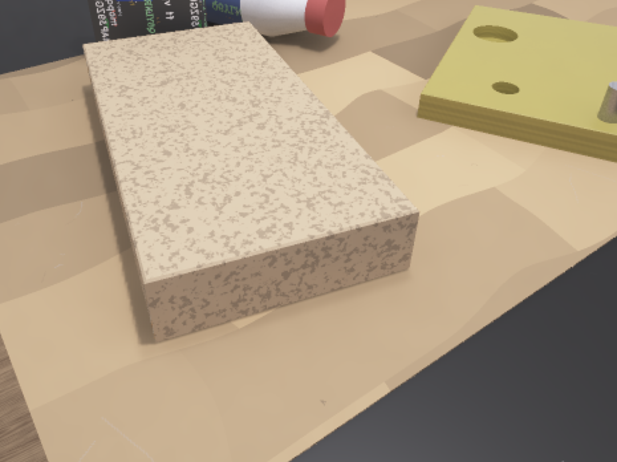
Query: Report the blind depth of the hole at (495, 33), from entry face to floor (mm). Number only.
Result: 8
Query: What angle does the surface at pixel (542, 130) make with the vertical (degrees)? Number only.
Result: 0
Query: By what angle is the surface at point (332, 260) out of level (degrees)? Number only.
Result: 90
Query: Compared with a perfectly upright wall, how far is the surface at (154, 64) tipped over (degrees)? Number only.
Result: 90
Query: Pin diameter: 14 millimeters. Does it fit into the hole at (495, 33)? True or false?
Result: True
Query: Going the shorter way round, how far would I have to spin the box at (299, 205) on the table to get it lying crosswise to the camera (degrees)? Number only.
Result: 67
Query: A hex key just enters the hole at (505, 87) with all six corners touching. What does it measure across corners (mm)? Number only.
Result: 14
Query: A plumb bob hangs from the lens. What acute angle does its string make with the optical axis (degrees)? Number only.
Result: 49
